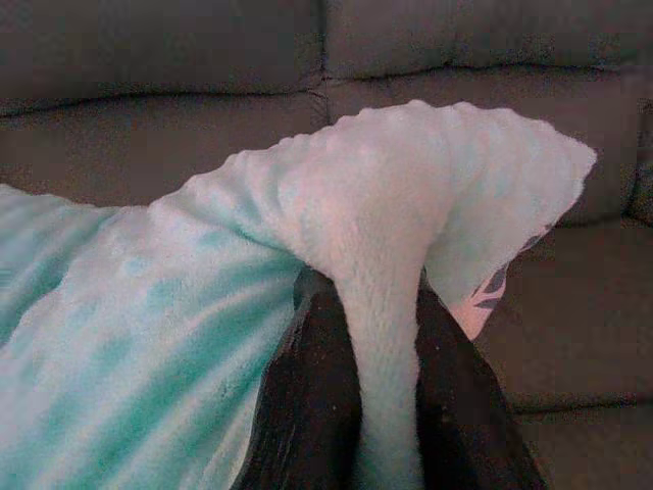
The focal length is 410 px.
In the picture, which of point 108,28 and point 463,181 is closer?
point 463,181

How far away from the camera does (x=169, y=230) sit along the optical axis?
0.116 meters

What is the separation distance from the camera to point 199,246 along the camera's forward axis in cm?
10.6

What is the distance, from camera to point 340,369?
61mm

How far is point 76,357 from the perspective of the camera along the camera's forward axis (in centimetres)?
9.5

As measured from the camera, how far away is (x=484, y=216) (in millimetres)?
124

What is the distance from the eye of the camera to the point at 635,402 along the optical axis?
18.48 inches

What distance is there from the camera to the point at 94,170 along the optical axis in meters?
0.627

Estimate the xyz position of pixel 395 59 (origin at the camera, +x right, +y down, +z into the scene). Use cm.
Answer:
(10.6, -28.2, 63.9)

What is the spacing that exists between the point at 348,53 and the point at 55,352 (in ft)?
2.036

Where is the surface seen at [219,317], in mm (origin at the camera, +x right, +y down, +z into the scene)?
(-25, 18, 95)

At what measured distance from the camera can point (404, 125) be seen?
0.113 metres

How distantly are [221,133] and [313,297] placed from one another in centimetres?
62.6

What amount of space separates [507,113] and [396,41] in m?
0.541

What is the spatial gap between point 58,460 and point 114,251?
0.181ft

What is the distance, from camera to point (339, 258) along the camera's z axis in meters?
0.072

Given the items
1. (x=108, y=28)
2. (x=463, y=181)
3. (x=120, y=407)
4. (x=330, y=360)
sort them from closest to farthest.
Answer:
1. (x=330, y=360)
2. (x=120, y=407)
3. (x=463, y=181)
4. (x=108, y=28)

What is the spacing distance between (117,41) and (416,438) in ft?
2.125

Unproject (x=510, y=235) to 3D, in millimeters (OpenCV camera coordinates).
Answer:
(58, -2, 130)

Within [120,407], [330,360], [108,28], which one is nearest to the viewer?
[330,360]

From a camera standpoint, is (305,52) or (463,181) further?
(305,52)

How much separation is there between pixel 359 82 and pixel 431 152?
0.607m

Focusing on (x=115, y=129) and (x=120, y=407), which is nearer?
(x=120, y=407)
